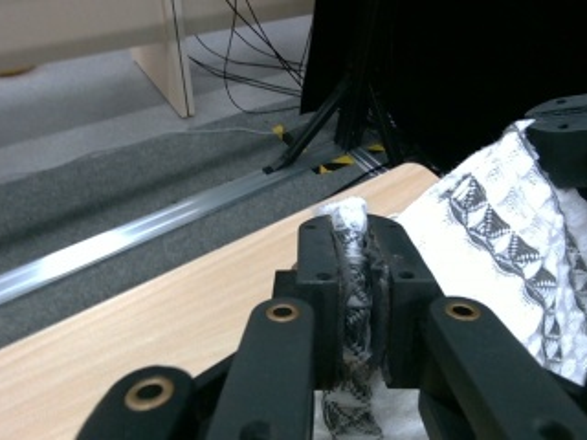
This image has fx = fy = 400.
How far off is the point at (x=26, y=228) from whoever took this picture? Report lengths in cm. Tell me briefly.
The depth is 122.0 cm.
How far off is the bunched cloth at (x=353, y=266) from whoever took this picture? Report lengths in cm. Tell me briefly.
The depth is 9.4 cm.
How far off is the point at (x=277, y=191) from whoever took this picture? Report lengths in cm. Tell me briefly.
The depth is 139.8 cm.
How far off is the point at (x=171, y=239) from whoever took this picture? Report lengths in cm. Tell me briefly.
The depth is 124.1 cm.
How far off is the point at (x=241, y=110) from whoever took this picture? Report lengths in cm. Tell me briefly.
The depth is 168.8 cm.
How far off is the point at (x=470, y=314) from whoever took this picture? Report lengths in cm. Tell me briefly.
The depth is 6.8 cm.
The point at (x=307, y=362) is how far from the camera? Report lengths in cm. Tell me briefly.
It's about 5.9 cm away.
